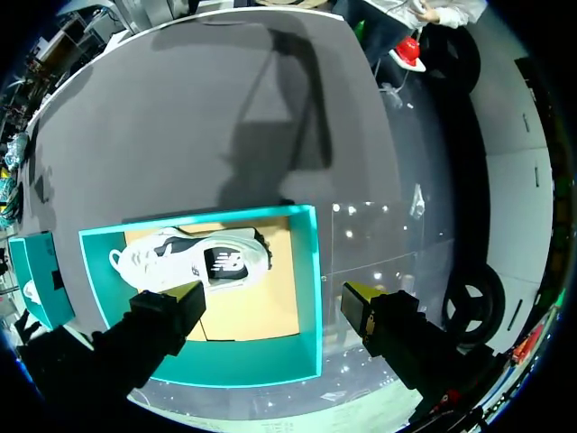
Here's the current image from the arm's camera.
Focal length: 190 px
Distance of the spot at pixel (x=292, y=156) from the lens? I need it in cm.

Maybe 35.6cm.

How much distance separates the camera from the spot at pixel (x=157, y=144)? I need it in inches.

About 12.3in.

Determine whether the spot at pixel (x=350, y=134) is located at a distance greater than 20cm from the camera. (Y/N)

Y

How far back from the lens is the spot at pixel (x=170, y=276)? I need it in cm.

Around 24.3cm.

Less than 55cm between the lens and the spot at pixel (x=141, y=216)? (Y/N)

Y

